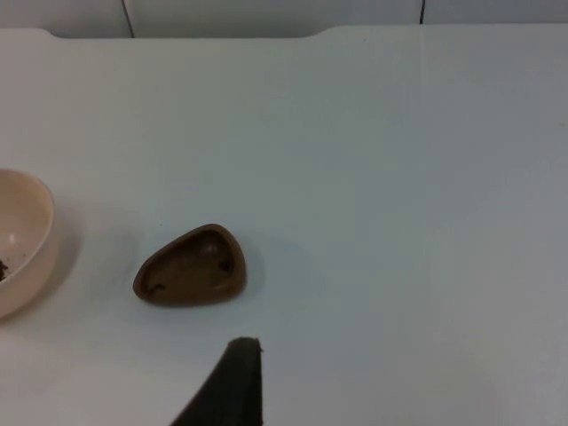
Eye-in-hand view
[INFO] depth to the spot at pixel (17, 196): 49 centimeters
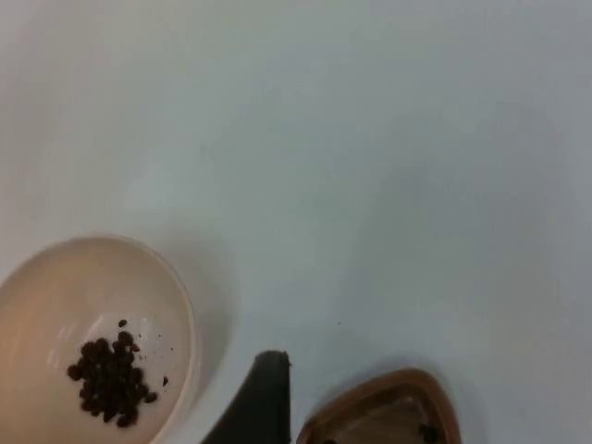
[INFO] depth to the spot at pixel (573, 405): 33 centimeters
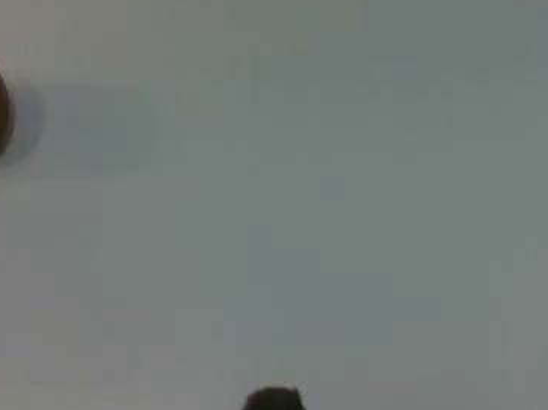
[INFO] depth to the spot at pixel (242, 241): 49 centimeters
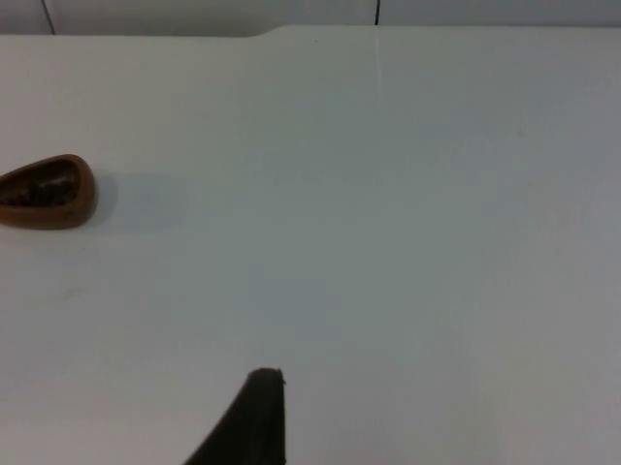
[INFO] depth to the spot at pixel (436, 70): 67 centimeters
